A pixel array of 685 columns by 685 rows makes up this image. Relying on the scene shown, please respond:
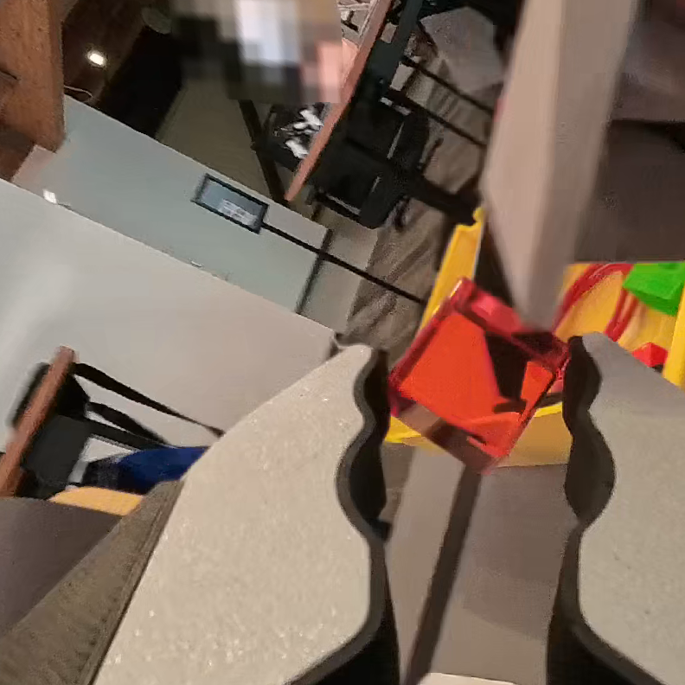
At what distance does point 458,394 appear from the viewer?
0.123 m

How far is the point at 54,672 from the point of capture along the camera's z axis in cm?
7.2

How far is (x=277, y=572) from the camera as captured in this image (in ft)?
0.260

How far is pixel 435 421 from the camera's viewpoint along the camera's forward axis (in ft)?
0.408
